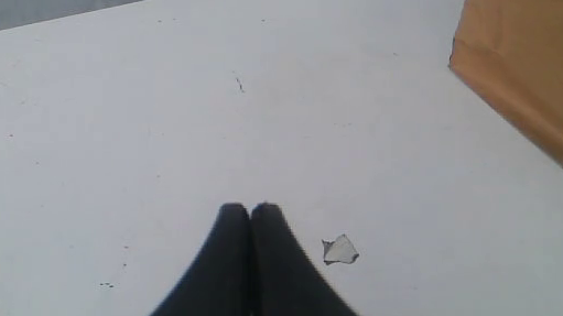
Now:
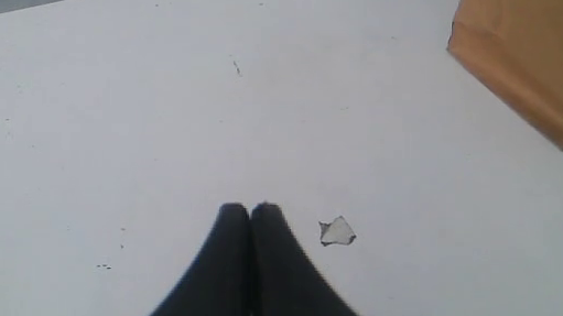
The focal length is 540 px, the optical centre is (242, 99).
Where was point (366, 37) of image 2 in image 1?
[367, 54]
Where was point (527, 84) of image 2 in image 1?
[528, 101]
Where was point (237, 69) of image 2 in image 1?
[239, 86]
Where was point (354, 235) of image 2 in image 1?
[357, 253]
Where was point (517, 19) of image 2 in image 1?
[517, 37]
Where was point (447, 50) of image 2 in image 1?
[449, 67]
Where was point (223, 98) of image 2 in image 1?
[225, 114]
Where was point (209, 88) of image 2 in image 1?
[212, 104]
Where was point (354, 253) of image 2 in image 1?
[357, 270]
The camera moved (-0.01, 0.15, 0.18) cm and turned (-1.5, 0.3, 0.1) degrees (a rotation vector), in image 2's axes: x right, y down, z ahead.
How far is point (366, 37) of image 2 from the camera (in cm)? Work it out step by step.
Match in image 1: (367, 54)
Lens distortion: small
Without the rotation = (367, 54) rotated by (1.5, -0.3, -0.1) degrees = (364, 40)
Shift in y = 40 - 37 = 3 px, too small to triangulate
Estimated depth ≈ 50.7 cm
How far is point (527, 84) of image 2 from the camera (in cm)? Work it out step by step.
Match in image 1: (528, 101)
Lens distortion: small
Without the rotation = (528, 101) rotated by (1.5, -0.3, -0.1) degrees = (524, 86)
Shift in x = 524 - 527 = -3 px, too small to triangulate
Estimated depth ≈ 38.3 cm
